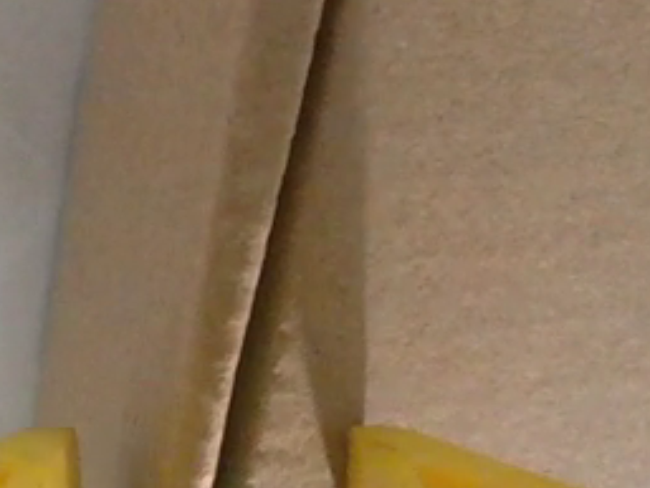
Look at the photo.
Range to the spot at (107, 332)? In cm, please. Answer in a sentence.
The z-distance from the camera to the spot at (107, 332) is 10.6cm.
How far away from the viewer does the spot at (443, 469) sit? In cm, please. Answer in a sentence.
From the viewpoint of this photo, the spot at (443, 469) is 8.5cm away.
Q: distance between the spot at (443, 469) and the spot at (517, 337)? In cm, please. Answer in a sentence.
Going straight from the spot at (443, 469) to the spot at (517, 337) covers 3.2cm.
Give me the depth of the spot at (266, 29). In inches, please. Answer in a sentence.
The camera sees the spot at (266, 29) at a depth of 3.2in.
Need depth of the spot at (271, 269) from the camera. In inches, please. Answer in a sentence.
The camera is separated from the spot at (271, 269) by 3.6in.
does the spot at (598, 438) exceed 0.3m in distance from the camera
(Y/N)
N
